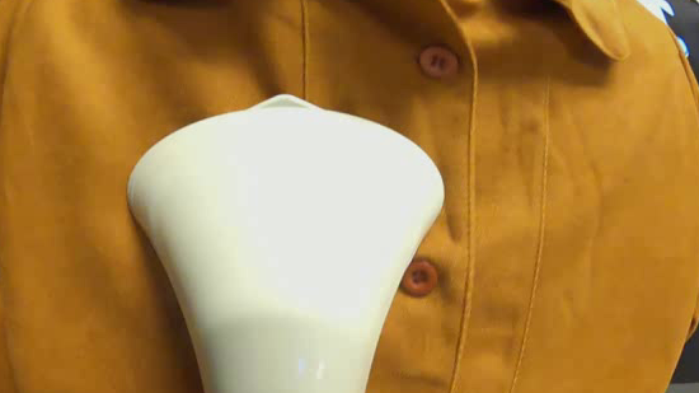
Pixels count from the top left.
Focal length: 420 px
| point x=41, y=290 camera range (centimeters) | 13.1 |
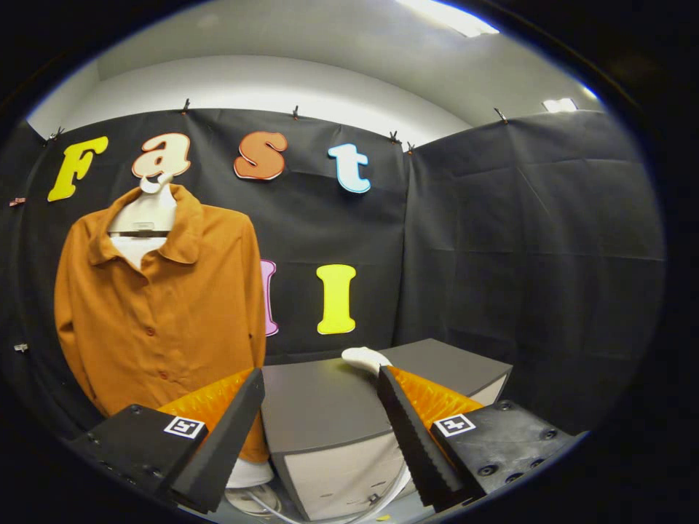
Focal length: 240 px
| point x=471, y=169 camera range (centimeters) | 97.2 |
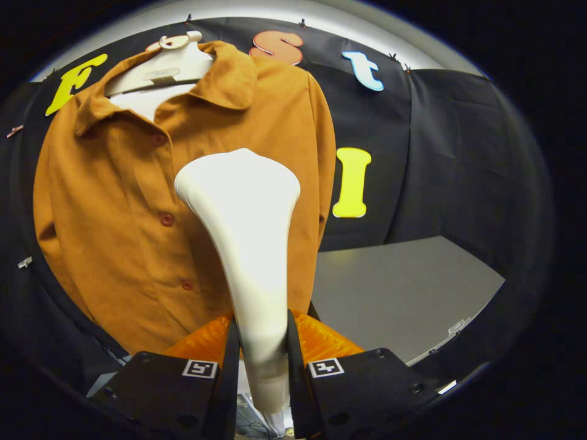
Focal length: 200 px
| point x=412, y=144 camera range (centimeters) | 85.3 |
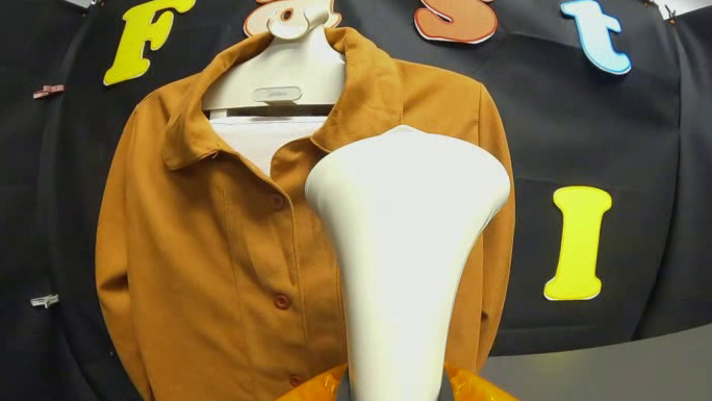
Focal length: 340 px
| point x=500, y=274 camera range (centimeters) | 26.8 |
